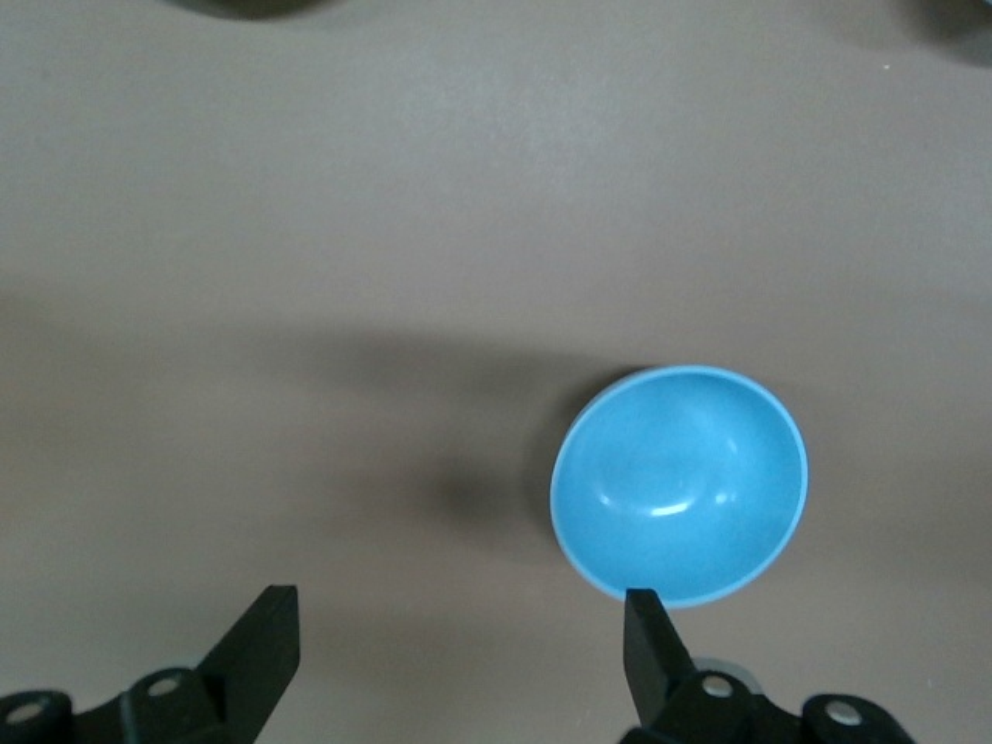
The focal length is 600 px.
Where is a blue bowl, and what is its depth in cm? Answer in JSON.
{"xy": [679, 479], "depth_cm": 35.9}
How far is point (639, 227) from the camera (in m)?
0.331
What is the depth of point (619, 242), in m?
0.333
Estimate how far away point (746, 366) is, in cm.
35.3
